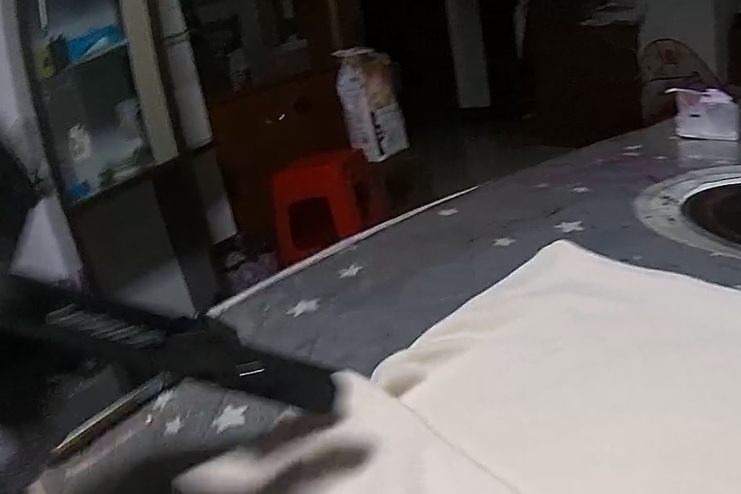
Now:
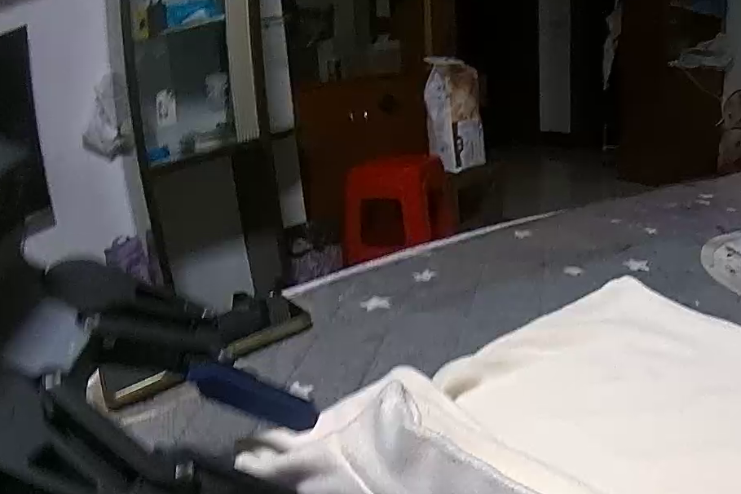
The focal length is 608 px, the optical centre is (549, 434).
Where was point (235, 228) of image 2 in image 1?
[166, 252]
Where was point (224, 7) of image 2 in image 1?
[125, 32]
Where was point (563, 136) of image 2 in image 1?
[484, 110]
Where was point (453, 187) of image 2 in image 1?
[379, 176]
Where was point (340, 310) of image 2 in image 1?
[267, 321]
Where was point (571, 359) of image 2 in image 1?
[512, 335]
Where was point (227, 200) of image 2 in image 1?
[154, 226]
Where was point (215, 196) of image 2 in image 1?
[142, 223]
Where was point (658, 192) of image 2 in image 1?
[584, 151]
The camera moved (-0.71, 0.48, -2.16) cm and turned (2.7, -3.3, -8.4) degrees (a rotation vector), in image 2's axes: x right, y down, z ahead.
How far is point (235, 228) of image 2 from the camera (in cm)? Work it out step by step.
Match in image 1: (166, 252)
Lens distortion: too large to triangulate
Depth ≈ 175.4 cm
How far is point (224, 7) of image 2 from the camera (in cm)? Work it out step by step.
Match in image 1: (125, 32)
Lens distortion: too large to triangulate
Depth ≈ 121.2 cm
